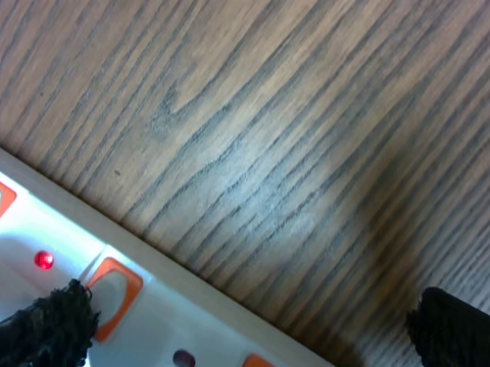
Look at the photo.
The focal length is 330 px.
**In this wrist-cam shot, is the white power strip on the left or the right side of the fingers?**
Left

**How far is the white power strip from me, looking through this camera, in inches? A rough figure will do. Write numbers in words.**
Four inches

